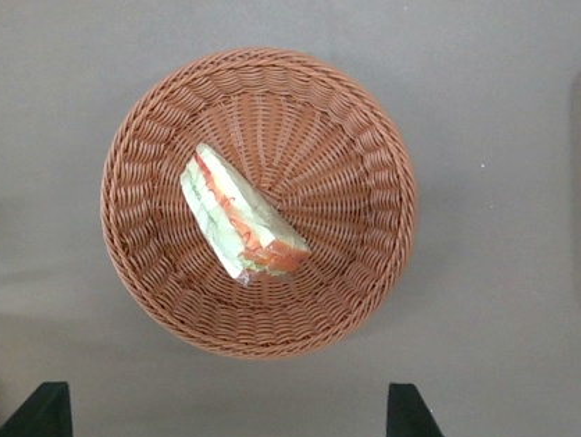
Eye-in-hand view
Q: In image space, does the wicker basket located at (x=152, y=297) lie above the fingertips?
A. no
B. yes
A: B.
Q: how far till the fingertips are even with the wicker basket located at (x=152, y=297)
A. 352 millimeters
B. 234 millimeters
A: A.
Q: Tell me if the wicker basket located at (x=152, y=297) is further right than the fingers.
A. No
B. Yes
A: A.
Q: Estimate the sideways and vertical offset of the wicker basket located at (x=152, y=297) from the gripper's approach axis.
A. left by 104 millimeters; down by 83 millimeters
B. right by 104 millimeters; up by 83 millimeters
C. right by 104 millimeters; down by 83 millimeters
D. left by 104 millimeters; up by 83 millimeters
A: A.
